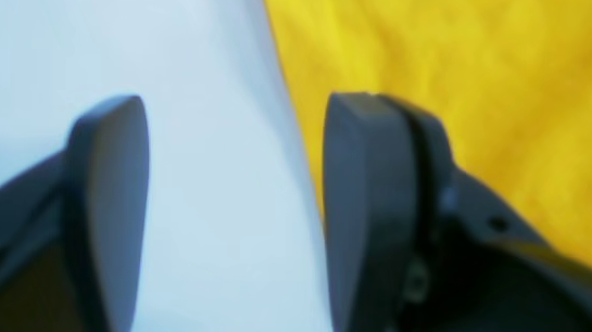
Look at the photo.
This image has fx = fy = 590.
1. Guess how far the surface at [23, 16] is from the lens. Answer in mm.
256 millimetres
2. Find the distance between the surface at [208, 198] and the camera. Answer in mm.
228 millimetres
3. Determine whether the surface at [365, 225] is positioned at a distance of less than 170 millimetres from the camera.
yes
